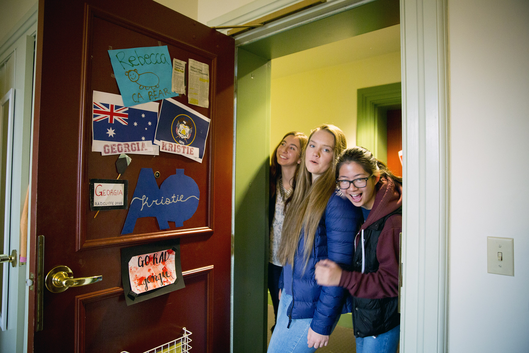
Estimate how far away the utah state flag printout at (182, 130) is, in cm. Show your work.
Endpoints: (157, 122), (206, 137)
Real span ~ 22.2 cm
Span in the image = sqrt((206 - 157)**2 + (137 - 122)**2) = 51 px
Focal length ~ 280 px
Depth = focal length * real span / span in the image = 280 * 22.2 / 51 = 121.9 cm
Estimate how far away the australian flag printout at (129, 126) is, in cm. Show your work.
Endpoints: (91, 123), (157, 123)
Real span ~ 24.2 cm
Span in the image = 157 - 91 = 66 px
Depth = focal length * real span / span in the image = 280 * 24.2 / 66 = 102.7 cm
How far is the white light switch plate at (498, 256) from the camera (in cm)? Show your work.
Endpoints: (500, 237), (500, 274)
Real span ~ 10.2 cm
Span in the image = 274 - 237 = 37 px
Depth = focal length * real span / span in the image = 280 * 10.2 / 37 = 77.2 cm
